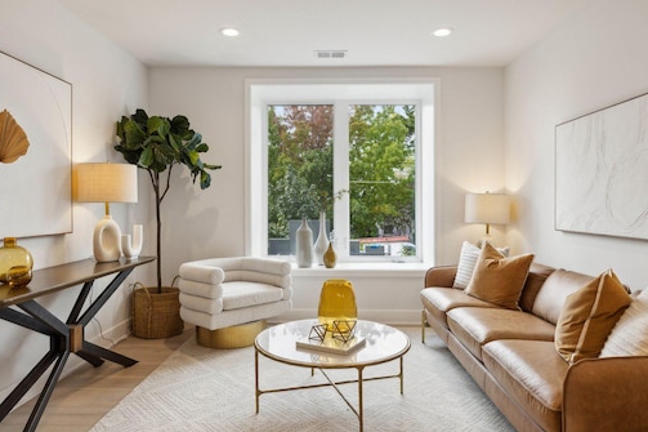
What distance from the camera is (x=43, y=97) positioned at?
2.80m

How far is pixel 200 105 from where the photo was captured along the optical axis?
452 cm

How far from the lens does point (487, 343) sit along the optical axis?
248 cm

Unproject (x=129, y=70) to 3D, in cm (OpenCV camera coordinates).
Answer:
(-179, -133, 408)

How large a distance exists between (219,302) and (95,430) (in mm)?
1306

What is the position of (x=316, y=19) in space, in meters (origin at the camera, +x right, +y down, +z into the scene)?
(-0.06, -1.45, 3.40)

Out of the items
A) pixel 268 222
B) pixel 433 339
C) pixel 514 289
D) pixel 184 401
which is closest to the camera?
pixel 184 401

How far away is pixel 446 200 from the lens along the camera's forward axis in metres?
4.62

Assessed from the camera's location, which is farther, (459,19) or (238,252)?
(238,252)

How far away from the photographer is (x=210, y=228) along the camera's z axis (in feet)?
14.8

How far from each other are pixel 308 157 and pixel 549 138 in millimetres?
2357

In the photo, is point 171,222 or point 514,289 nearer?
point 514,289

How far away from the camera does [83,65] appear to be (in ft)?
10.9

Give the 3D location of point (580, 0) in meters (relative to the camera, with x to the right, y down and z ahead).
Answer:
(1.71, -1.44, 3.17)

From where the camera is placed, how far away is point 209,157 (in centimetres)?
453

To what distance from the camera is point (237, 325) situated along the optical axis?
3.62 m

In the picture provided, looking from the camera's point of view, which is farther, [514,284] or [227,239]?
[227,239]

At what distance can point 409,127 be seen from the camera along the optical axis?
5149mm

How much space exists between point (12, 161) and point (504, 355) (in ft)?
8.99

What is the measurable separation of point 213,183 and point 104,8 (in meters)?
1.86

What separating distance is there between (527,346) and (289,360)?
3.89ft

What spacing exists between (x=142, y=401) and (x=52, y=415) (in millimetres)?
480

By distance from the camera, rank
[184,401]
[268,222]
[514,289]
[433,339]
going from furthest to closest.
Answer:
[268,222] > [433,339] > [514,289] > [184,401]
